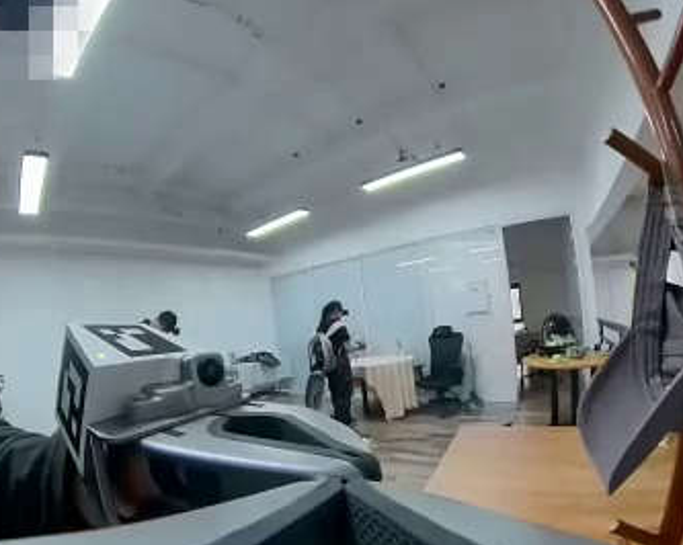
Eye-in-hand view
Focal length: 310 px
**Question:** what is distance of point 165,248 to the camera
**Answer:** Estimated at 4.49 meters.

**Question:** how much behind the raised wooden platform at 573,486 is point 509,89
**Answer:** Something like 2.39 meters.

**Question:** How far is point 601,349 from where the picture was taken?
**Answer:** Roughly 2.37 meters.

**Question:** Now find how far point 569,515 is from the raised wooden platform at 573,486.
**Answer:** It's about 0.15 meters.

**Question:** which is deeper point 314,205 or point 569,515
**Answer:** The farther one is point 314,205.

**Question:** Depth of point 433,228 from the viewer?
**Answer:** That's 4.29 meters.

**Question:** Distance, point 601,349 to point 433,228?
**Answer:** I get 2.59 meters.

**Question:** Estimate depth: point 304,304.
**Answer:** It's about 5.44 meters away.

